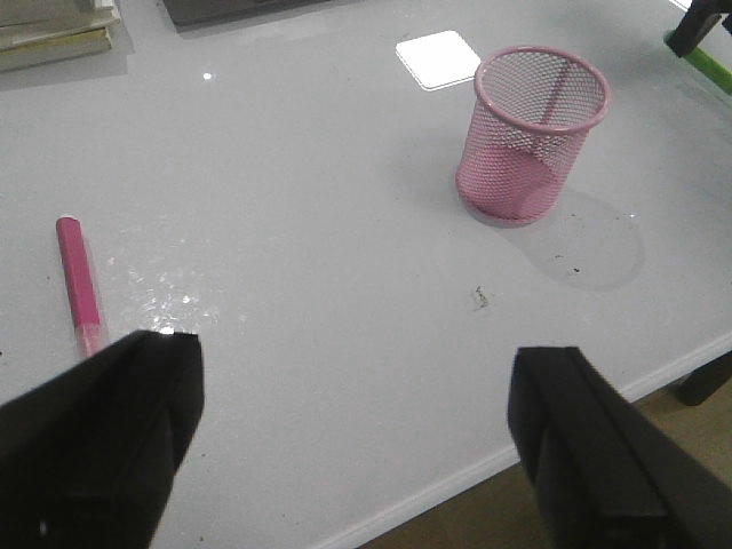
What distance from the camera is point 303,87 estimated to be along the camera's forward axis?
0.519 metres

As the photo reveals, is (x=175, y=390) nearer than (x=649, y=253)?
Yes

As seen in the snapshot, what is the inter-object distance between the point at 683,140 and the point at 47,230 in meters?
0.522

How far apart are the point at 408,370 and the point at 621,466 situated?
0.937 ft

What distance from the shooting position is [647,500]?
0.233 feet

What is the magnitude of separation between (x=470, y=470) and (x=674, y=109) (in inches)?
15.33

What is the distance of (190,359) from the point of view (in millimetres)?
100

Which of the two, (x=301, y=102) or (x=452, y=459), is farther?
(x=301, y=102)

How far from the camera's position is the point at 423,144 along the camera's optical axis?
0.480 meters

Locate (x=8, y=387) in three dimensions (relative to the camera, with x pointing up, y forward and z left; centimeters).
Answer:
(-8.4, 34.3, 21.7)

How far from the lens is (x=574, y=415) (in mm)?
87

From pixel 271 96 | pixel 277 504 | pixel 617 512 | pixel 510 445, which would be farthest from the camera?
pixel 271 96

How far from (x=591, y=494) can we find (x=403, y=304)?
314 millimetres

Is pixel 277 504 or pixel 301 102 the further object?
pixel 301 102

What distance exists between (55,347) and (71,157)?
0.172m

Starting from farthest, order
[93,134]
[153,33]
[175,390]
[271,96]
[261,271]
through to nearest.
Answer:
1. [153,33]
2. [271,96]
3. [93,134]
4. [261,271]
5. [175,390]

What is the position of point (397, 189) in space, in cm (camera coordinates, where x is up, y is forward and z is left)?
(4.8, 44.9, -2.4)

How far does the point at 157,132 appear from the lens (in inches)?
18.77

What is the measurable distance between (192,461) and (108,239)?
17.9cm

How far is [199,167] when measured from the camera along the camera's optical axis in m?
0.455

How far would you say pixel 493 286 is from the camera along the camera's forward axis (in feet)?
1.305

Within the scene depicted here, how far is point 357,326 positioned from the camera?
375 millimetres

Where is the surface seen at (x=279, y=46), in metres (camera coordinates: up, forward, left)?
(0.199, 0.553, 0.086)
